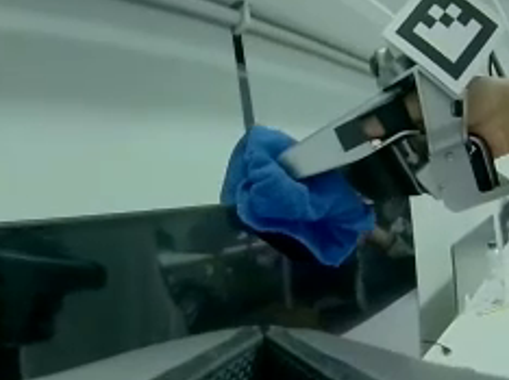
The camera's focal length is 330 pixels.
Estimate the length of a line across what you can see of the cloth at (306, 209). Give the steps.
Physical size ≈ 13.4 cm
Edge pixels: (233, 154), (356, 247)
Size in the image = √((356 - 233)² + (247 - 154)²) = 154 px
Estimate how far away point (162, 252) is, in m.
0.201
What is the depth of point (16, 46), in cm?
51.8
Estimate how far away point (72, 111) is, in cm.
57.3
